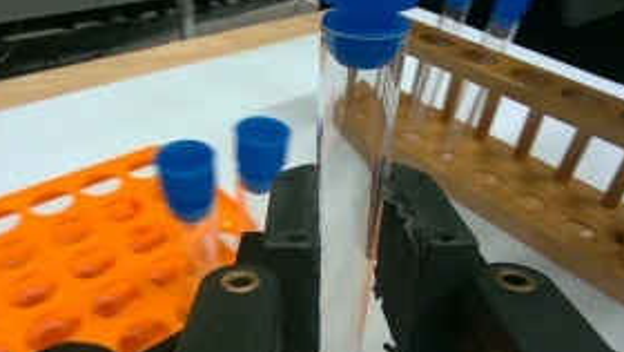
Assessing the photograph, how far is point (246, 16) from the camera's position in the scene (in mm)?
2368

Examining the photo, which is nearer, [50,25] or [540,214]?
[540,214]

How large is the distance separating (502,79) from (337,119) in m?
0.216

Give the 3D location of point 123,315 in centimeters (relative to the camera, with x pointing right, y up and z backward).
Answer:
(-6.7, -4.9, -16.8)

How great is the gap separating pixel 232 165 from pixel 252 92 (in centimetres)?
10.6

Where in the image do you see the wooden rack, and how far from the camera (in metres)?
(556, 201), 0.294 metres

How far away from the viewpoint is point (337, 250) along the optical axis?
86 mm

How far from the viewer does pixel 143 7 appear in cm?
215.7

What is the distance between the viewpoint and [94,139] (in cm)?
33.7

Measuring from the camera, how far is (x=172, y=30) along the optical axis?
2.121 metres

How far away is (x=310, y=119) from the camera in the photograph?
38.0 centimetres

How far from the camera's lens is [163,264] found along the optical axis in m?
0.188

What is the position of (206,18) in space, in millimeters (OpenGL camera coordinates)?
(-504, 745, -2308)

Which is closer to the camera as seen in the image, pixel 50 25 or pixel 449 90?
pixel 449 90

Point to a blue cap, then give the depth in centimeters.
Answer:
(366,38), 6.4 centimeters

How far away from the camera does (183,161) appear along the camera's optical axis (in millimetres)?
129

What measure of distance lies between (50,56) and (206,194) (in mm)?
2009

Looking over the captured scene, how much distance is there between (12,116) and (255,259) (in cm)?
34.5

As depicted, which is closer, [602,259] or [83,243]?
[83,243]
